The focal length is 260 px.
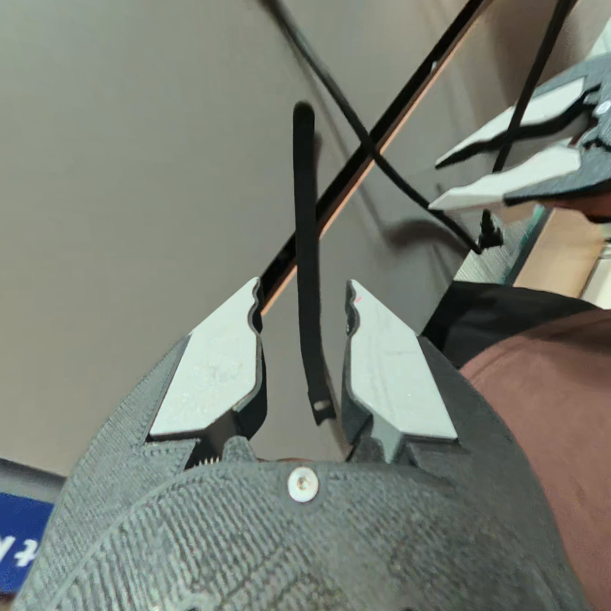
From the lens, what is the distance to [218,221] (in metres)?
0.19

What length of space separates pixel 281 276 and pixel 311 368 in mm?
83

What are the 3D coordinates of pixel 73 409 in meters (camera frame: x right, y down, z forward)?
(-0.148, 0.066, 0.163)

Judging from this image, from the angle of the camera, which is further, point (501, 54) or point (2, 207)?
point (501, 54)

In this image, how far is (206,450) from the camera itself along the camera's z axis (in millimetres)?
64

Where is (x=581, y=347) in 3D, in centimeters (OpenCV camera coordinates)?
(22.6, 3.4, 20.9)

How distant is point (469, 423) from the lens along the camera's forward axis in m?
0.07

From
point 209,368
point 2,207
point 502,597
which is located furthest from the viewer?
point 2,207

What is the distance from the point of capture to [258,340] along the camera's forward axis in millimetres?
93

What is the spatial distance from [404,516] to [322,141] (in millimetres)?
241

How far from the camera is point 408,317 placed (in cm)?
27.0

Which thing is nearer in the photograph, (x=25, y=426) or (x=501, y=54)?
(x=25, y=426)

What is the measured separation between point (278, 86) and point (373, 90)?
90 millimetres

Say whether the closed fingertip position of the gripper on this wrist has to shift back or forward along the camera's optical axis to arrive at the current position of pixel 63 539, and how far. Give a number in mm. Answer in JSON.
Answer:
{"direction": "back", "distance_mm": 106}

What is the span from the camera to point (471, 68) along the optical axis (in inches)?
10.66

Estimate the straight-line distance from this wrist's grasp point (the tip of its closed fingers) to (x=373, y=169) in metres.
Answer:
0.15

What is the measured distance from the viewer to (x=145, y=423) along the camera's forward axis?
64 mm

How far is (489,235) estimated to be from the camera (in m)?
0.29

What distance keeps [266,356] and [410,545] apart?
177 mm

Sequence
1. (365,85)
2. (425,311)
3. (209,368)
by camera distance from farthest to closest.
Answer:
(425,311) > (365,85) > (209,368)

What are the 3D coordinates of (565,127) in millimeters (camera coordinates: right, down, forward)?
(190, -131, 188)

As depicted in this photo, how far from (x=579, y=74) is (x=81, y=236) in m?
0.35

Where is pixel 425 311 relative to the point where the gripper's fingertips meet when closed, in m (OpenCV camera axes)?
(0.131, 0.021, 0.127)

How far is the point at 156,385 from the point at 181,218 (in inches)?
5.49

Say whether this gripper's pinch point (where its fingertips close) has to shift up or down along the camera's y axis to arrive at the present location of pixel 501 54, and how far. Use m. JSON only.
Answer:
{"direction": "up", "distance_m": 0.265}

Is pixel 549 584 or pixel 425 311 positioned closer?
pixel 549 584

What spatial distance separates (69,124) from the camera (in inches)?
5.87
